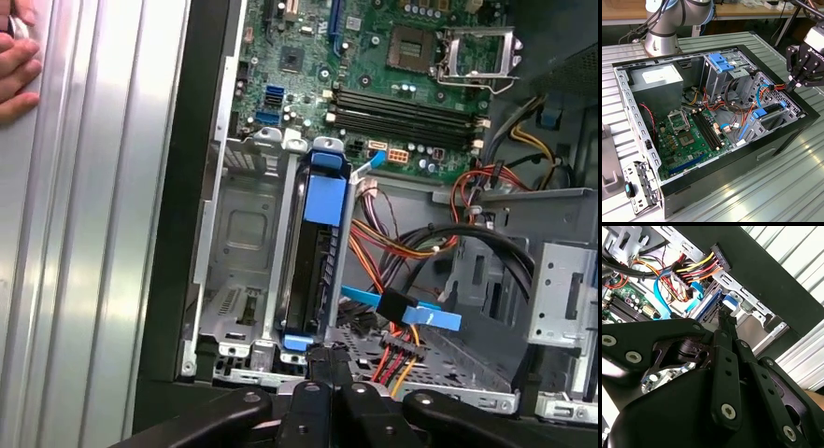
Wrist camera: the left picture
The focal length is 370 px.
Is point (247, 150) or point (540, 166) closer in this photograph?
point (247, 150)

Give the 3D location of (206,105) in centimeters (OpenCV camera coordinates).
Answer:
(-4.7, -6.2, 18.6)

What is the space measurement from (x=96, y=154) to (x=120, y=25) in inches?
4.87

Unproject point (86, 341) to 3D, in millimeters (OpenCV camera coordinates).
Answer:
(-207, 110, 356)

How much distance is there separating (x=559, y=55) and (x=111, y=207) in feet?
1.33

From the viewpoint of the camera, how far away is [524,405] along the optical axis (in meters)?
0.21

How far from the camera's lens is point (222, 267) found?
1.173ft

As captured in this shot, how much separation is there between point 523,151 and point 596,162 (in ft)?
0.21

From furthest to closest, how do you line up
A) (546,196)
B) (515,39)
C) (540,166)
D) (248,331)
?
(540,166)
(515,39)
(546,196)
(248,331)

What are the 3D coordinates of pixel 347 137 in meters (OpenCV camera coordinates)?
(0.045, -0.085, 0.347)

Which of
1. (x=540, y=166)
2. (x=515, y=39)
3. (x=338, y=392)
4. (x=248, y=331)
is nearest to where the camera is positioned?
(x=338, y=392)

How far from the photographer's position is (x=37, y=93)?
1.119 feet

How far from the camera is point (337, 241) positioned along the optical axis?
217 mm

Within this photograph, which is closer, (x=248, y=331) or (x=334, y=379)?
(x=334, y=379)

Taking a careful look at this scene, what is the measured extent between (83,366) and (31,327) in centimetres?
6.2

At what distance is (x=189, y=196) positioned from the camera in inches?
7.37

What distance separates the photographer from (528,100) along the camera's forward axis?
0.36 m

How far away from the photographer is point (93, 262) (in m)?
0.35

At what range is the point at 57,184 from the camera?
0.35 metres

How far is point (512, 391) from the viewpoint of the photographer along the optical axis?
221 millimetres

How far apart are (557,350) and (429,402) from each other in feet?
0.59

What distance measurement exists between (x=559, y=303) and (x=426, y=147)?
0.605 ft
